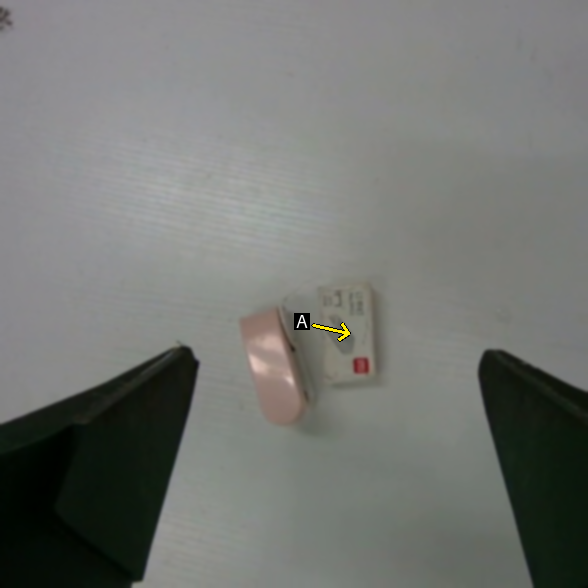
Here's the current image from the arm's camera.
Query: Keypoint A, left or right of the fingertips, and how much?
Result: Right: 8 millimeters.
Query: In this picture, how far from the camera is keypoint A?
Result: Around 269 millimeters.
